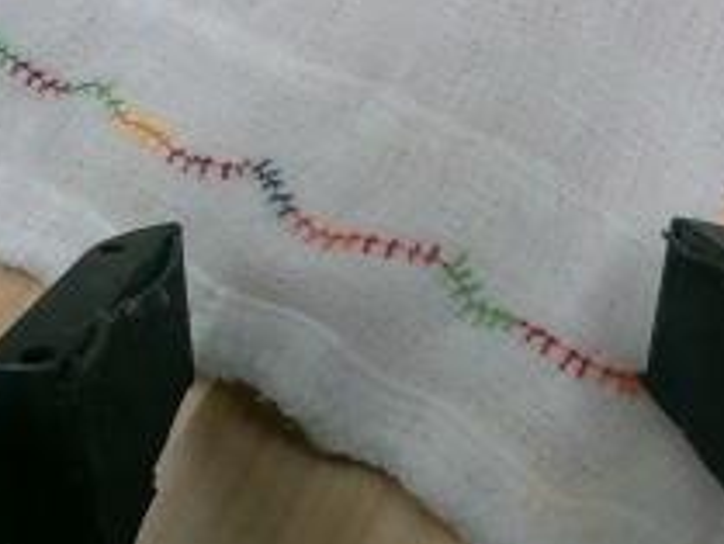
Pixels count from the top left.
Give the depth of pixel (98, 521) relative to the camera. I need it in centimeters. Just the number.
6.9
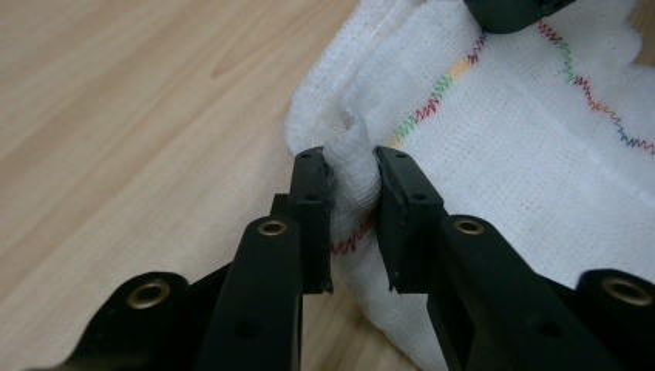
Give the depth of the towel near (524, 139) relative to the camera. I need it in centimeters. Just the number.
11.9
